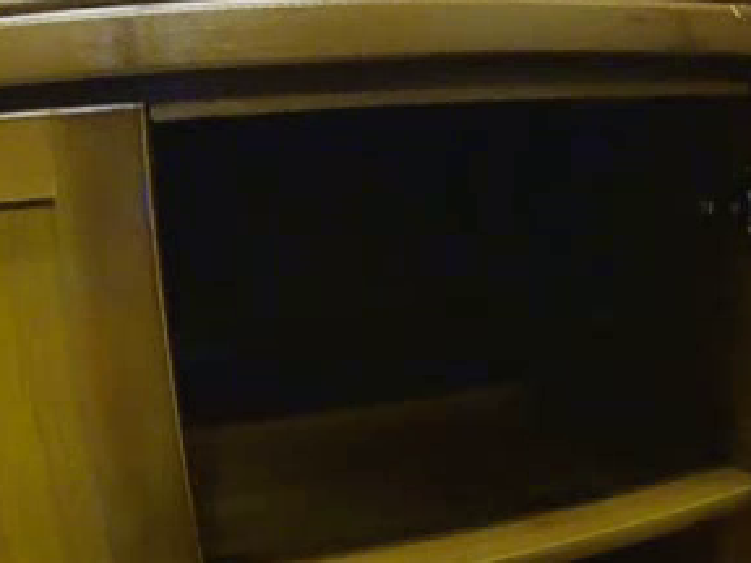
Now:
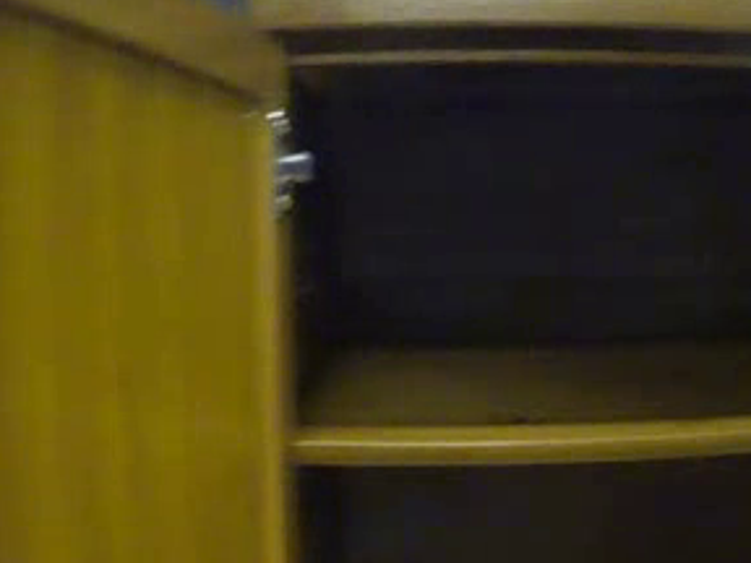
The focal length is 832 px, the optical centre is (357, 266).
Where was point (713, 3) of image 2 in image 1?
[6, 44]
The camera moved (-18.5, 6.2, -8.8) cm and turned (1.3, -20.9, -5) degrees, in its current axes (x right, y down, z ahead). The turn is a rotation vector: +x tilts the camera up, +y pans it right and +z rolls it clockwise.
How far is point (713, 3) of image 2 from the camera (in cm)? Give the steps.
Same point in image 1: (6, 44)
Lens distortion: too large to triangulate
Estimated depth ≈ 35.6 cm
